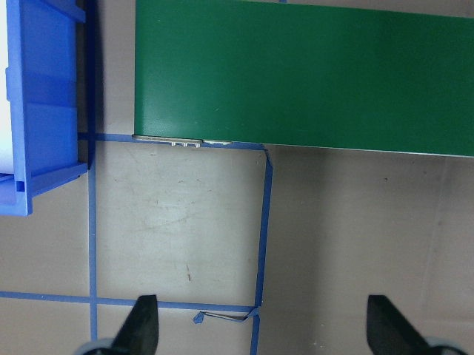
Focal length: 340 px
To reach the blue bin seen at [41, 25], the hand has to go left.
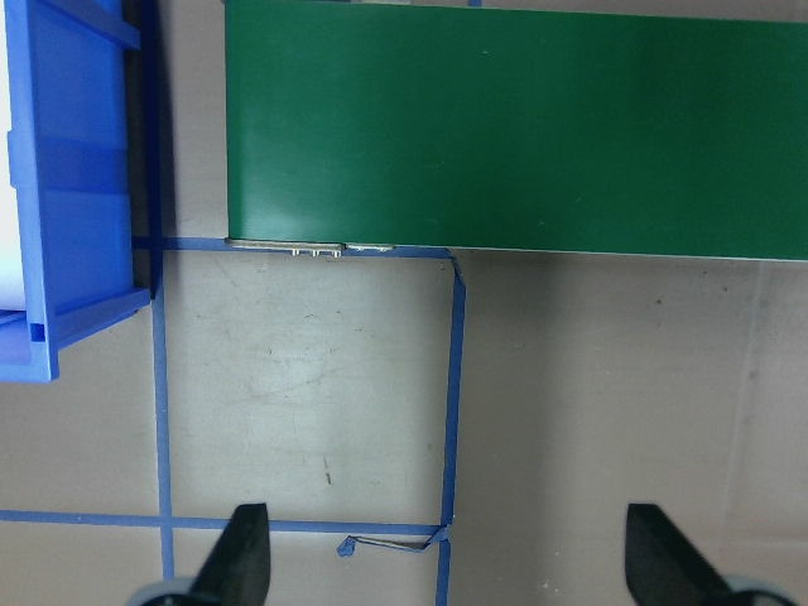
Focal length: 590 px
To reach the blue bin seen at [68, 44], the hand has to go left.
